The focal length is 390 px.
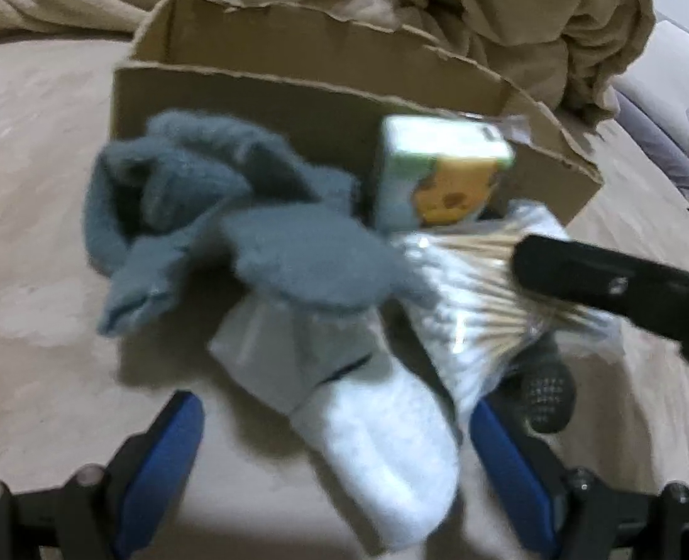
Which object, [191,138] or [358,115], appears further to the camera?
[358,115]

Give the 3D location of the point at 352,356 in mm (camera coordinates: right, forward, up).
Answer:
(2, 104, -21)

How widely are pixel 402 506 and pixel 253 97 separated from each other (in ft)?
0.427

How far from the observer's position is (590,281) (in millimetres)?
100

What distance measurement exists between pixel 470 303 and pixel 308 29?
7.52 inches

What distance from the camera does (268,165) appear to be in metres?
0.097

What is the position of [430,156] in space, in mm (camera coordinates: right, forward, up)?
(27, 116, 39)

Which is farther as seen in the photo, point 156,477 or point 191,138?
point 191,138

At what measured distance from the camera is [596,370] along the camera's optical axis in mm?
181

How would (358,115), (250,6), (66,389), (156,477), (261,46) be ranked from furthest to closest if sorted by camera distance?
1. (261,46)
2. (250,6)
3. (358,115)
4. (66,389)
5. (156,477)

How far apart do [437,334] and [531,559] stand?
102 mm

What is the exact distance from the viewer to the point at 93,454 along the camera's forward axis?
8.8 centimetres

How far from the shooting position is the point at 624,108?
0.907 metres

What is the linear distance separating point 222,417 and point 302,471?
0.030m

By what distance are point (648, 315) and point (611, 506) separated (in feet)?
0.183

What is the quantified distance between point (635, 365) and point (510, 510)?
7.49 inches

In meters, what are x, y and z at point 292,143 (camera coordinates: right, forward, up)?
(-0.019, 0.134, 0.050)

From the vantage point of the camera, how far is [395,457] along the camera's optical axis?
0.093 metres

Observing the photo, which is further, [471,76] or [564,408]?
[471,76]

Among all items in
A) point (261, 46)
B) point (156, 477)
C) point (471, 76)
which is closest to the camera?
point (156, 477)

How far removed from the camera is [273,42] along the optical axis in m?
0.201

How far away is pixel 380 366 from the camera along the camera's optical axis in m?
0.105

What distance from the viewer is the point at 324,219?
0.102 m
